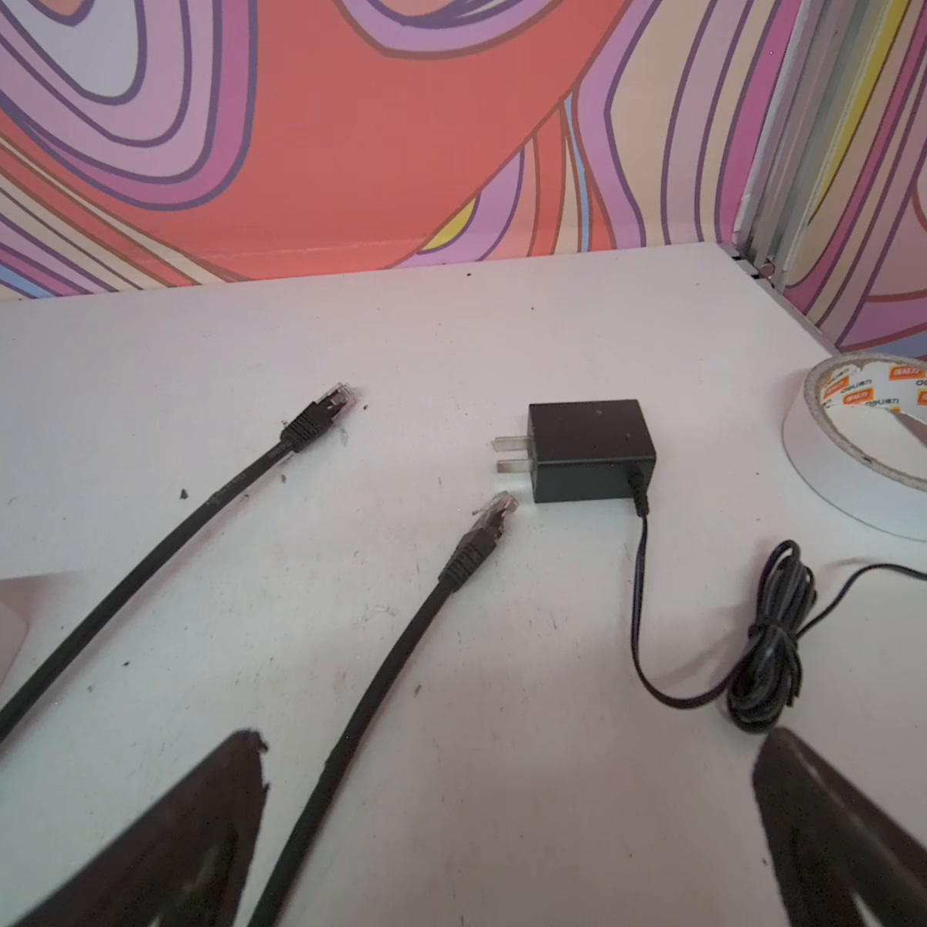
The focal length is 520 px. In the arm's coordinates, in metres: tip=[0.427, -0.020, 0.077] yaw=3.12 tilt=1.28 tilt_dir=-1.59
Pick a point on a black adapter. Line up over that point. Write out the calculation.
Black adapter: pixel (591, 450)
Going straight down, the gripper lands at: (497, 854)
Error right in the picture ~ 0.038 m
Error up in the picture ~ 0.121 m
Picture right, in the arm's axes = (cos(yaw), sin(yaw)) = (cos(3.12), sin(3.12)) = (-1.000, 0.022)
Picture up, in the arm's axes = (-sin(yaw), cos(yaw)) = (-0.022, -1.000)
Move = error right * picture right + error up * picture up = 0.038 * (-1.000, 0.022) + 0.121 * (-0.022, -1.000) = (-0.041, -0.120) m
Target = tip + move = (0.427, -0.020) + (-0.041, -0.120) = (0.386, -0.140) m
Distance to move = sqrt((-0.041)**2 + (-0.120)**2) = 0.127 m
Lined up before the move (within 0.02 m)? 0.127 >= 0.02, so no
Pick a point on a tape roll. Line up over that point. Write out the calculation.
Tape roll: pixel (914, 450)
Going straight down, the gripper lands at: (497, 854)
Error right in the picture ~ 0.195 m
Error up in the picture ~ 0.144 m
Picture right, in the arm's axes = (cos(yaw), sin(yaw)) = (cos(3.12), sin(3.12)) = (-1.000, 0.022)
Picture up, in the arm's axes = (-sin(yaw), cos(yaw)) = (-0.022, -1.000)
Move = error right * picture right + error up * picture up = 0.195 * (-1.000, 0.022) + 0.144 * (-0.022, -1.000) = (-0.198, -0.140) m
Target = tip + move = (0.427, -0.020) + (-0.198, -0.140) = (0.229, -0.160) m
Distance to move = sqrt((-0.198)**2 + (-0.140)**2) = 0.242 m
Lined up before the move (within 0.02 m)? 0.242 >= 0.02, so no
